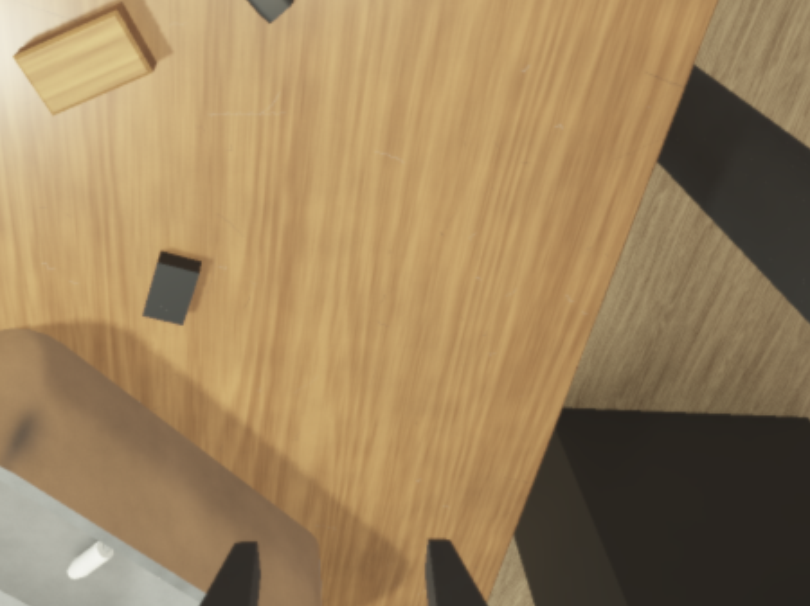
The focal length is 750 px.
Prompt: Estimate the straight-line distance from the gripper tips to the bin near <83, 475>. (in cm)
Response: 26.8 cm.

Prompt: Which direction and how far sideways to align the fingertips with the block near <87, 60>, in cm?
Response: Around 9.6 cm left.

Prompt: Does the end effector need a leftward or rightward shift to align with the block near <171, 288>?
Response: Left!

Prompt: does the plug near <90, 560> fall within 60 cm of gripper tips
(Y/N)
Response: Y

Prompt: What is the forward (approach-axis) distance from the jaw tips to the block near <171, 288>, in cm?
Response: That'd be 22.1 cm.

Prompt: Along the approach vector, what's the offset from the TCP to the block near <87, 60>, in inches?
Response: Roughly 8.6 in.

